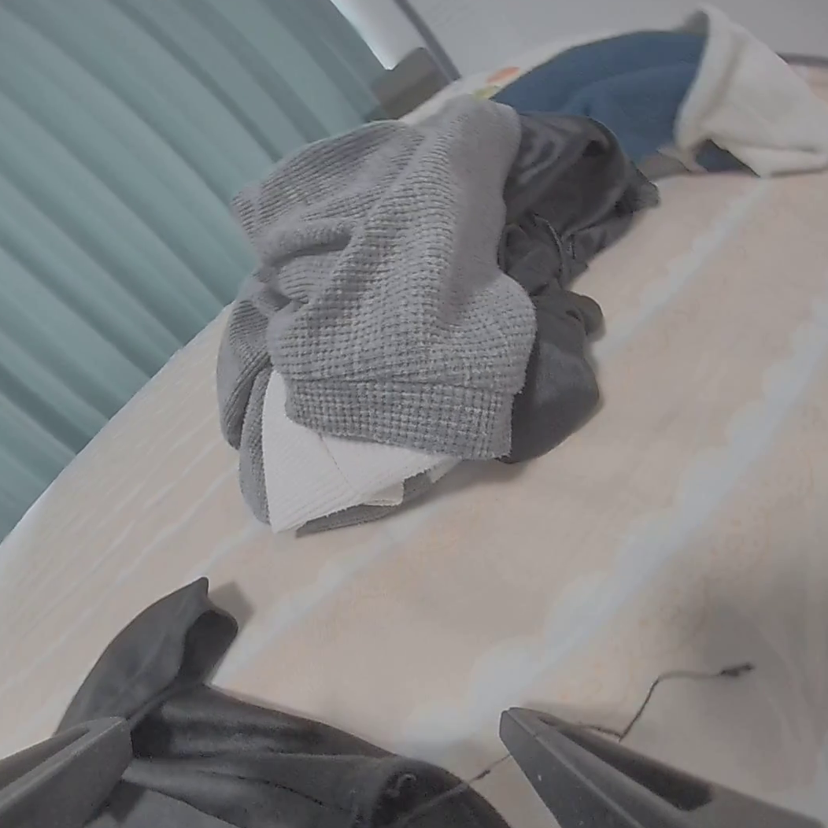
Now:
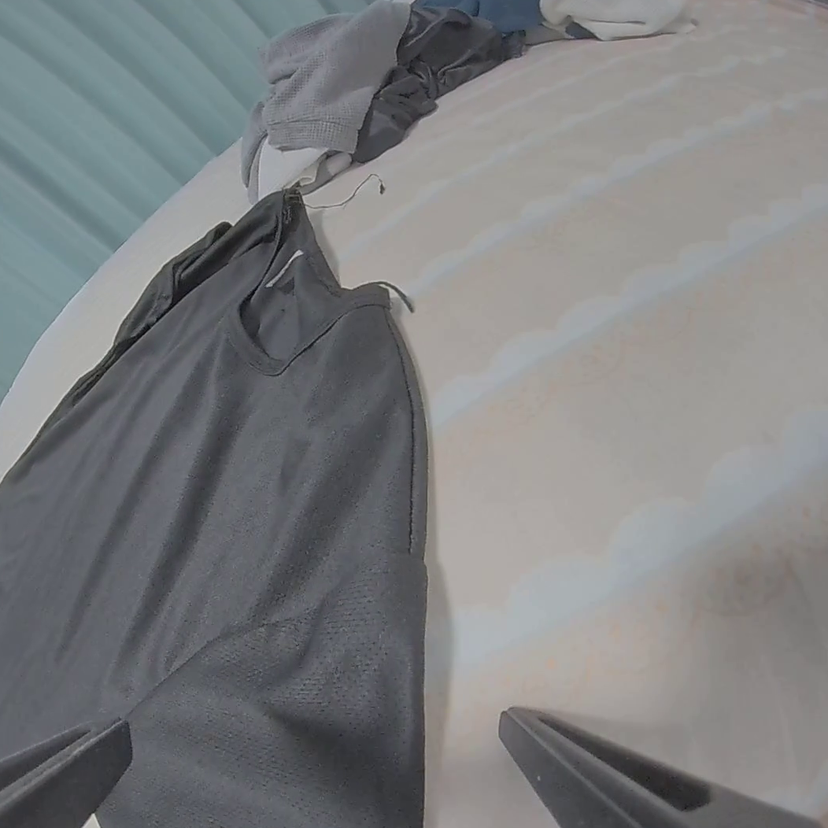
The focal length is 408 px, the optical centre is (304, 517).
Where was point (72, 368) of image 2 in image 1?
[0, 696]
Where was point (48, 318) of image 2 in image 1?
[12, 517]
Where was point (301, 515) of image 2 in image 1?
out of view
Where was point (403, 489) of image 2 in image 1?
out of view
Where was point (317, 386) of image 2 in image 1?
out of view
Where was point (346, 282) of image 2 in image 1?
out of view
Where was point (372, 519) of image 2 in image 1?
out of view
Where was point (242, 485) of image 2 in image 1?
out of view
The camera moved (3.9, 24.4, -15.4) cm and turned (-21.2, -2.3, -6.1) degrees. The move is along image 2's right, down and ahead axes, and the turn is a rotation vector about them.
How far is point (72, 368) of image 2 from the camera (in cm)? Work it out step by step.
Same point in image 1: (0, 696)
Lens distortion: too large to triangulate
Estimated depth ≈ 55.8 cm
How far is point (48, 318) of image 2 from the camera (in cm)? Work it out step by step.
Same point in image 1: (12, 517)
Lens distortion: too large to triangulate
Estimated depth ≈ 161.9 cm
